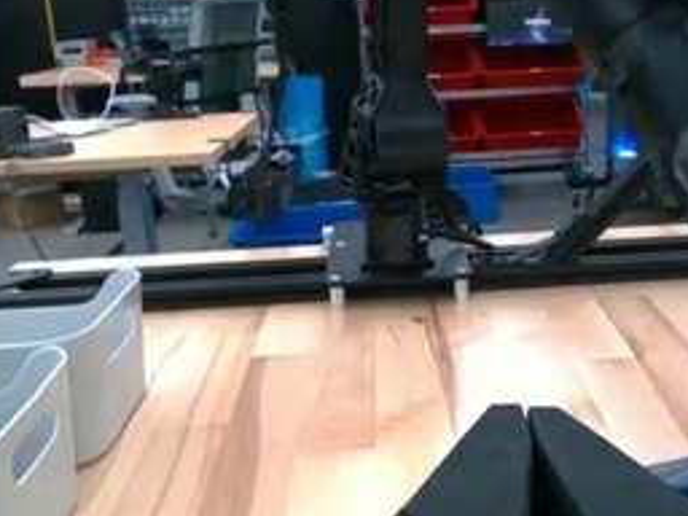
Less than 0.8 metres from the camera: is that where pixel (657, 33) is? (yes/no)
Yes.

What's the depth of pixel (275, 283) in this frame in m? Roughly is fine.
0.8 metres.

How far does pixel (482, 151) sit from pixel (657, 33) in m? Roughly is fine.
3.6 metres.

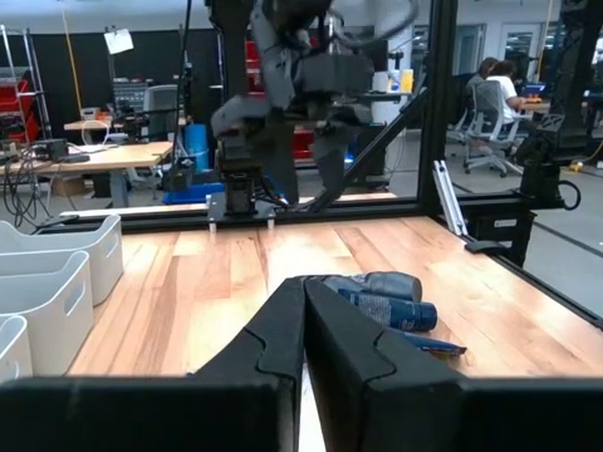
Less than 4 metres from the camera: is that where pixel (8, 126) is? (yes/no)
Yes.

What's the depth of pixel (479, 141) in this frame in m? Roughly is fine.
4.0 metres.

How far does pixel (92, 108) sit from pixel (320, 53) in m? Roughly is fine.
4.4 metres.

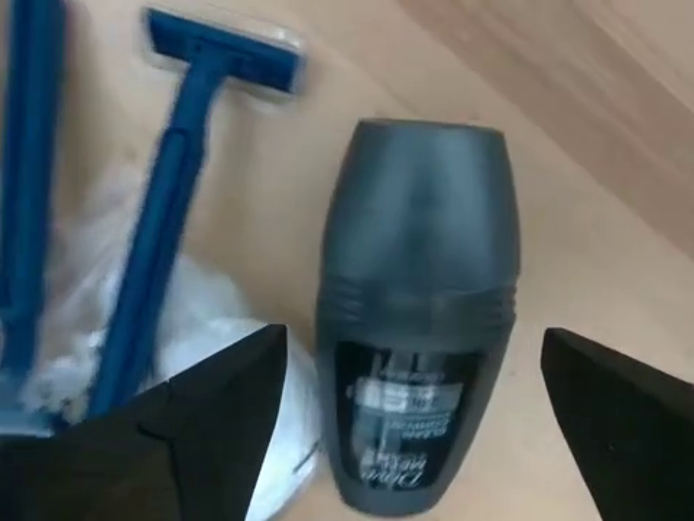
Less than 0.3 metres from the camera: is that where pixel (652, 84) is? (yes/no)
Yes.

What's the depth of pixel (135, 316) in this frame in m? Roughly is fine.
0.1 metres.

